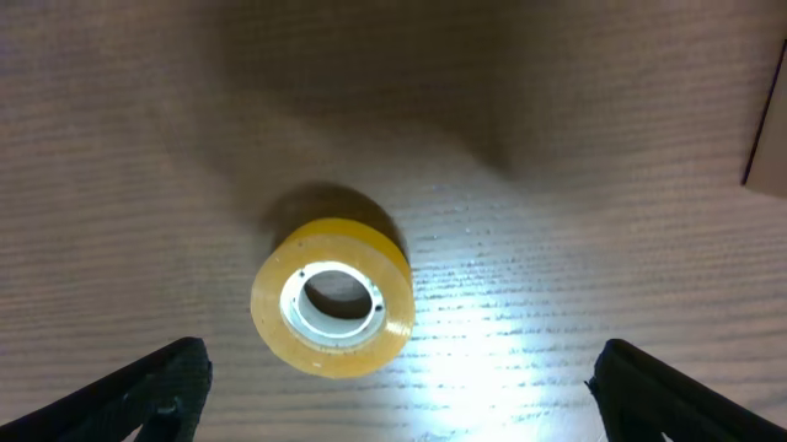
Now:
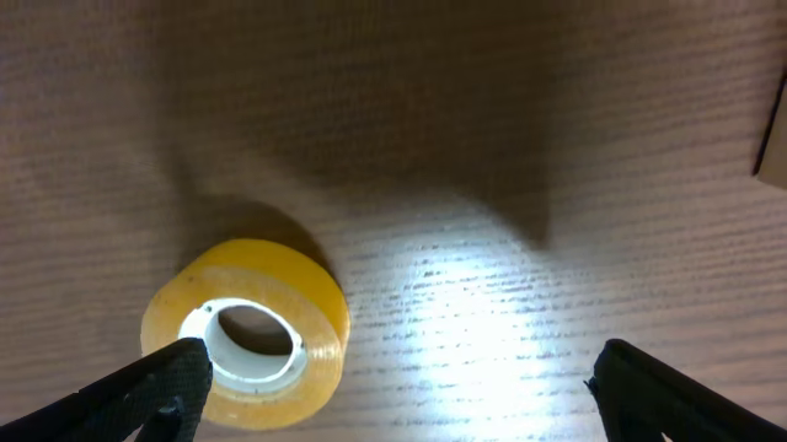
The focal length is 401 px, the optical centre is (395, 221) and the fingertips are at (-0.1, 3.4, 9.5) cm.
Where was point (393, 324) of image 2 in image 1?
[448, 297]
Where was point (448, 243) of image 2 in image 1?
[499, 230]
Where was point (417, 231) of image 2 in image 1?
[475, 220]
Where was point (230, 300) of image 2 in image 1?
[328, 264]
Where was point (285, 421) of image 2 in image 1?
[361, 370]
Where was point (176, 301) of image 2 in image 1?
[286, 262]
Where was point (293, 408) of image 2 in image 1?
[368, 358]
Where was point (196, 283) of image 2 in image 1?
[304, 247]
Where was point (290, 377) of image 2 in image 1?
[366, 334]
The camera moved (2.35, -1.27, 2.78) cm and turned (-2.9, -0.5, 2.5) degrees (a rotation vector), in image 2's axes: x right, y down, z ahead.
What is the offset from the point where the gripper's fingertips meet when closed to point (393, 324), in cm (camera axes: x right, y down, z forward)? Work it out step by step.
Match in image 1: (448, 297)
Lens distortion: small
With the camera's turn undone = (448, 297) rotated by (2.9, 0.5, -2.5) degrees = (454, 274)
Shift in x = 454 - 393 = 61 px
Pixels from centre = 454 - 395 = 59 px
Depth = (focal length · move right - pixels from centre · move ahead) / shift = (401 · 2.35 - 59 · 2.78) / 61 = (942.35 - 164.02) / 61 = 778.33 / 61 = 12.8 cm
Right of the camera = (x - centre x) · depth / focal length = (393 - 395) · 12.8 / 401 = -0.1 cm
Down from the camera = (y - centre y) · depth / focal length = (324 - 221) · 12.8 / 401 = 3.3 cm
Offset = (right, down, depth) - fingertips = (-0.1, 3.3, 12.8) - (-0.1, 3.4, 9.5) = (0.0, -0.1, 3.3) cm
Is that point where the fingertips would close? no
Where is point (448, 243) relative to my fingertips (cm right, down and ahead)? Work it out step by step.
Match in image 1: (499, 230)
Lens distortion: small
With the camera's turn undone = (499, 230) rotated by (2.9, 0.5, -2.5) degrees = (503, 205)
Shift in x = 503 - 448 = 55 px
Pixels from centre = 503 - 395 = 108 px
Depth = (focal length · move right - pixels from centre · move ahead) / shift = (401 · 2.35 - 108 · 2.78) / 55 = (942.35 - 300.24) / 55 = 642.11 / 55 = 11.7 cm
Right of the camera = (x - centre x) · depth / focal length = (448 - 395) · 11.7 / 401 = 1.5 cm
Down from the camera = (y - centre y) · depth / focal length = (243 - 221) · 11.7 / 401 = 0.6 cm
Offset = (right, down, depth) - fingertips = (1.5, 0.6, 11.7) - (-0.1, 3.4, 9.5) = (1.6, -2.8, 2.2) cm
Is that point where the fingertips would close? no
